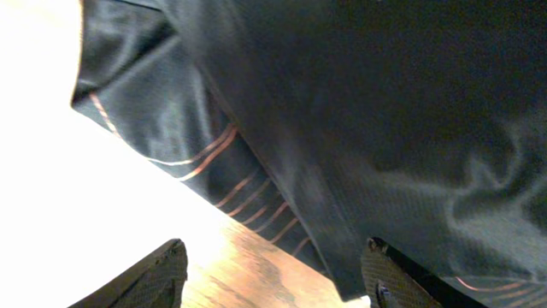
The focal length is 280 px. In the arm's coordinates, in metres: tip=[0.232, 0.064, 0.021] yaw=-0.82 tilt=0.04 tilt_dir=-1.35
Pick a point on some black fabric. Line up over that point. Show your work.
Black fabric: pixel (379, 94)
Going straight down, the gripper lands at: (271, 193)
Error right in the picture ≈ 0.043 m
Error up in the picture ≈ 0.045 m
Picture right, in the arm's axes = (cos(yaw), sin(yaw)) = (cos(-0.82), sin(-0.82)) = (0.682, -0.731)
Picture up, in the arm's axes = (-sin(yaw), cos(yaw)) = (0.731, 0.682)
Move = error right × picture right + error up × picture up = 0.043 × (0.682, -0.731) + 0.045 × (0.731, 0.682) = (0.062, -0.001) m
Goal = tip + move = (0.232, 0.064) + (0.062, -0.001) = (0.294, 0.063) m
Distance to move = √(0.062² + (-0.001)²) = 0.062 m
Lined up before moving (within 0.02 m)? 0.062 ≥ 0.02, so no
